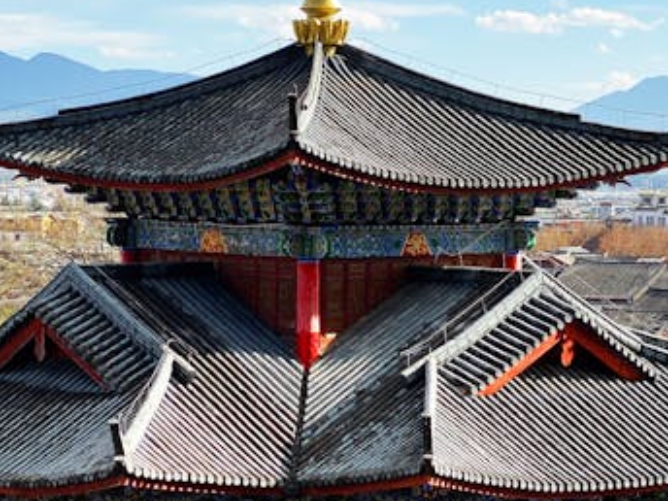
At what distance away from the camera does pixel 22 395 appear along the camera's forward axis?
25.3m

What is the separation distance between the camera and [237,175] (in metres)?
24.1

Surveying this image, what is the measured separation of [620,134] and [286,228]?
4.84 metres

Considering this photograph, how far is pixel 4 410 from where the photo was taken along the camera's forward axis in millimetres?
25009

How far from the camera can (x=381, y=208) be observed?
25913 millimetres

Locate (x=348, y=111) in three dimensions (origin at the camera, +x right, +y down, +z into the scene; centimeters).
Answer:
(20, -187, 2646)

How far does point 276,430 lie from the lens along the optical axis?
945 inches

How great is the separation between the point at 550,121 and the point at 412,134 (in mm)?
2252

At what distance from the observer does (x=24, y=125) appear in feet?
90.7

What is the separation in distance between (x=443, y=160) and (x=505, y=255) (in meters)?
2.09

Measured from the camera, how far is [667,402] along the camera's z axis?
82.4 feet

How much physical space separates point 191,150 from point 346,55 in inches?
127

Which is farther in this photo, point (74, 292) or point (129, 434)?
point (74, 292)

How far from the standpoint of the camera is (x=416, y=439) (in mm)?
22265

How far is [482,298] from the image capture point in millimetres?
25318

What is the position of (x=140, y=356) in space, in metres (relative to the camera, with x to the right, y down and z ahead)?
(-2.41, 1.32, 24.36)

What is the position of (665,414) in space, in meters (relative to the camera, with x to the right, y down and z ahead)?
(4.23, 2.09, 24.84)

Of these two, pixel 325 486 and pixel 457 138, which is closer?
pixel 325 486

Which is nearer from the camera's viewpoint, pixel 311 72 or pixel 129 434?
pixel 129 434

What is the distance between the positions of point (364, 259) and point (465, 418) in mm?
3481

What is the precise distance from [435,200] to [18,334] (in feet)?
19.1
